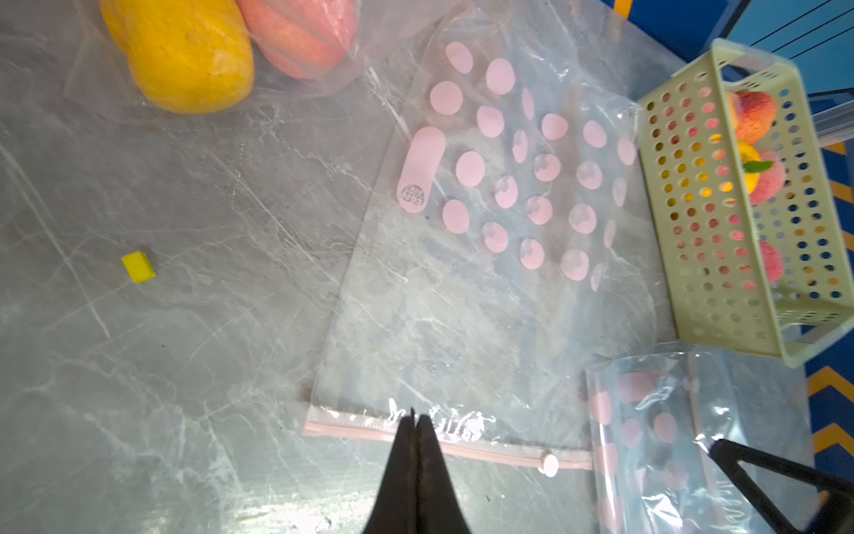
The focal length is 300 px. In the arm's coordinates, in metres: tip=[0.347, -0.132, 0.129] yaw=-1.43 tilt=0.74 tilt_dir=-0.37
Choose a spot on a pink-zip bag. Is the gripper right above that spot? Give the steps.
Pink-zip bag: pixel (502, 281)
Going straight down, the gripper lands at: (348, 369)
Gap right in the picture ≈ 0.129 m
Gap up in the picture ≈ 0.060 m
Picture right, in the arm's axes = (cos(yaw), sin(yaw)) = (cos(-1.43), sin(-1.43)) = (0.140, -0.990)
Picture up, in the arm's axes = (-sin(yaw), cos(yaw)) = (0.990, 0.140)
Move = gap right × picture right + gap up × picture up = 0.129 × (0.140, -0.990) + 0.060 × (0.990, 0.140) = (0.077, -0.119) m
Target = tip + move = (0.347, -0.132) + (0.077, -0.119) = (0.424, -0.251) m
Length of the move = √(0.077² + (-0.119)²) = 0.142 m
Lined up (within 0.02 m)? 0.142 ≥ 0.02, so no
